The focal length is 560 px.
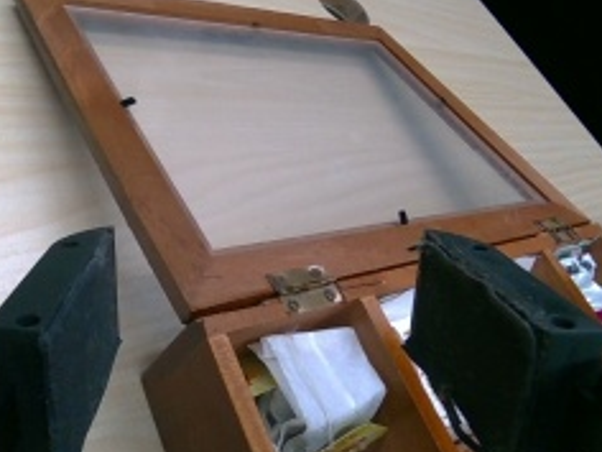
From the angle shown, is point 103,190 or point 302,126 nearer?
point 103,190

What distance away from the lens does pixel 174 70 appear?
0.914 feet

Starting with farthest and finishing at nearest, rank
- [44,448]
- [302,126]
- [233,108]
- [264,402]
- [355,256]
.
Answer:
[302,126]
[233,108]
[355,256]
[264,402]
[44,448]

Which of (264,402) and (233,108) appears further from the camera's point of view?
(233,108)

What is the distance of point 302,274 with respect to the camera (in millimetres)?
187

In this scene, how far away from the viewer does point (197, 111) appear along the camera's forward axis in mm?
272

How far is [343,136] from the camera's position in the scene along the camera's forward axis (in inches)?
12.81

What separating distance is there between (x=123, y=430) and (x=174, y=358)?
33 mm

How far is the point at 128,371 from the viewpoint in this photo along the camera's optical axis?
0.601ft

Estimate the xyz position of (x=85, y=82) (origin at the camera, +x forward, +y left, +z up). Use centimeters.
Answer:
(21.0, 8.5, 5.7)

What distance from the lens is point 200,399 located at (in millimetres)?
156

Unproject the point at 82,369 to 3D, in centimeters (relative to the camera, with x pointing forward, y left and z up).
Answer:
(7.8, 3.2, -2.1)

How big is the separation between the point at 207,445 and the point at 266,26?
0.830ft

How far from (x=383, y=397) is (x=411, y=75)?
25.6cm

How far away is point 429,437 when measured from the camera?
175 millimetres

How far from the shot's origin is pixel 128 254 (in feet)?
0.689

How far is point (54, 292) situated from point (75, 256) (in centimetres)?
1.2

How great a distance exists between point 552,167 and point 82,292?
1.531 feet

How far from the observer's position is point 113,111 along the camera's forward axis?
20.5cm

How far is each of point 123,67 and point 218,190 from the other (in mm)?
76

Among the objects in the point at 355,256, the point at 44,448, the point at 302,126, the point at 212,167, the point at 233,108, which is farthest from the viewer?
the point at 302,126

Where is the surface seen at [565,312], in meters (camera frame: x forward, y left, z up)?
(0.079, -0.035, -0.012)
